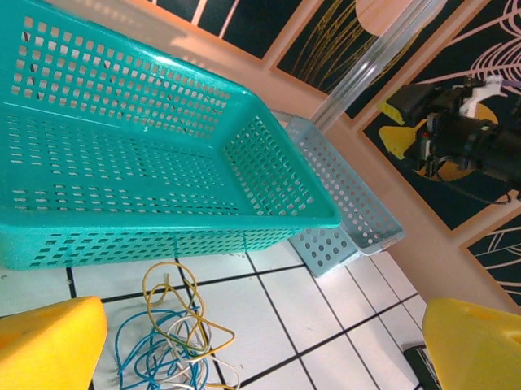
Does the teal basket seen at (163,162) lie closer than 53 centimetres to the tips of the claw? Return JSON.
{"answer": true}

